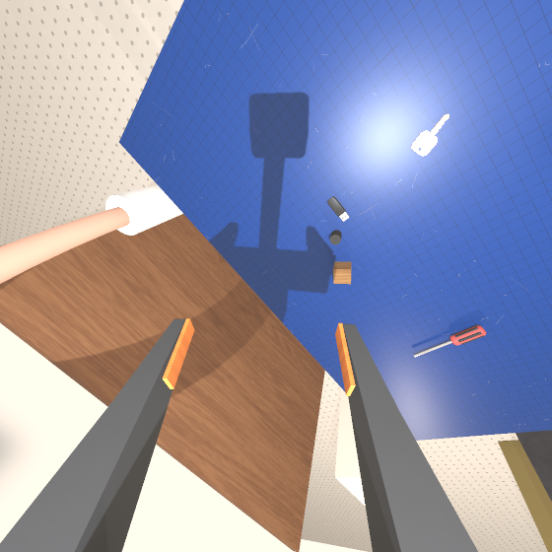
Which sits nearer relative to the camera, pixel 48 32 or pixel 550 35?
pixel 550 35

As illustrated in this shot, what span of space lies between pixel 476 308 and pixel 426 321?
80 mm

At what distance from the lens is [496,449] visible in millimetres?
1629

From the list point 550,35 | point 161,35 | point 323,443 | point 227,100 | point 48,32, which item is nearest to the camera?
point 550,35

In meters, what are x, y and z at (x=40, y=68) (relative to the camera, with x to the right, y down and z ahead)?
(-1.258, -1.110, 1.235)

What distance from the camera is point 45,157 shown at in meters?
1.524

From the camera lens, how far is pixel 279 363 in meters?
0.890

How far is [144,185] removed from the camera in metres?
1.407

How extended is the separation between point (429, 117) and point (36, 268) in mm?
757

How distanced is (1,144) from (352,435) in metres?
2.929

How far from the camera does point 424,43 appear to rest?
0.877 feet

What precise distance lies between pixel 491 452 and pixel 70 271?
2.644m

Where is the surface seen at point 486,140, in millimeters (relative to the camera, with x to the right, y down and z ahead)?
(266, -171, 292)

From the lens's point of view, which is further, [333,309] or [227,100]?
[333,309]

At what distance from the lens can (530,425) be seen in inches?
19.14

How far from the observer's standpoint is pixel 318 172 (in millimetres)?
367

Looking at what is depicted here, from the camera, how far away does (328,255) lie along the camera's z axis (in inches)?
17.00
